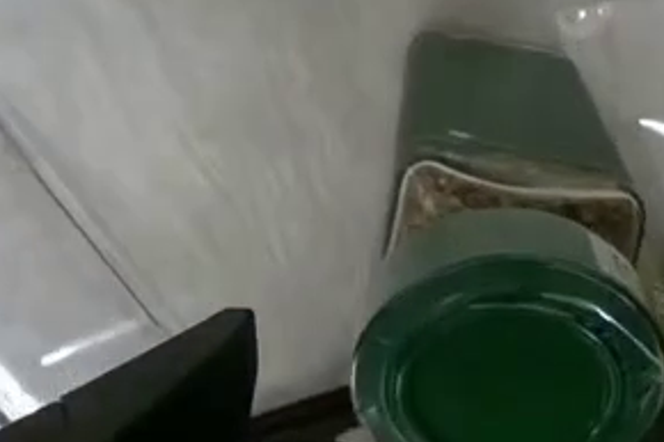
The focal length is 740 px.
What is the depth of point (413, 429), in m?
0.11
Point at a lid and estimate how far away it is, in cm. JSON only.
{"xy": [511, 374], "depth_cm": 10.6}
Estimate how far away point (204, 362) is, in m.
0.09
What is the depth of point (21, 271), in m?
0.23
